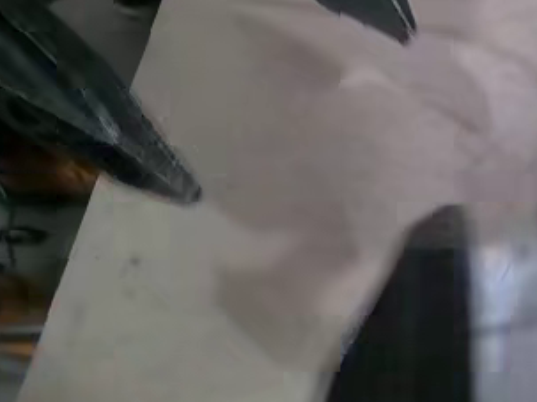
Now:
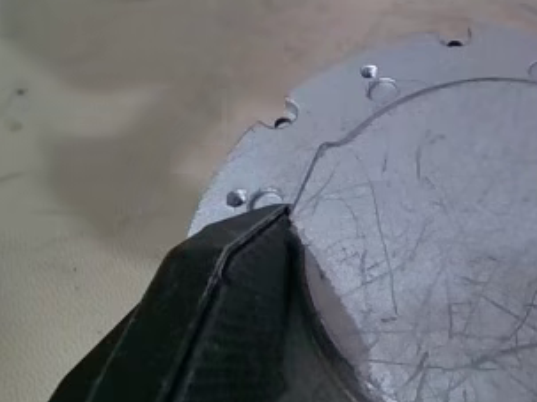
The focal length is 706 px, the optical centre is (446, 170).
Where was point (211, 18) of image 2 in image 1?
[292, 213]
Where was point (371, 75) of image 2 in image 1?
hidden
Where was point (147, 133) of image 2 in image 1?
[238, 315]
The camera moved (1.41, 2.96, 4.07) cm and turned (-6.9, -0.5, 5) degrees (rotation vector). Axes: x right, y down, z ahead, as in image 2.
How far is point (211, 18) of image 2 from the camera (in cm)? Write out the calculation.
In image 1: (292, 213)
Lens distortion: small
Without the rotation = (292, 213) rotated by (6.9, 0.5, -5) degrees = (299, 141)
Parallax in y = 141 - 18 = 123 px
Pixels from centre = 141 - 170 = -29 px
Depth = (focal length · move down - pixels from centre · move ahead) / parallax = (706 · 2.96 - (-29) · 4.07) / 123 = (2089.76 - (-118.03)) / 123 = 2207.79 / 123 = 17.9 cm
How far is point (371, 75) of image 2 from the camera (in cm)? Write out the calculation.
In image 1: hidden, so can't triangulate
Estimated depth ≈ 11.8 cm
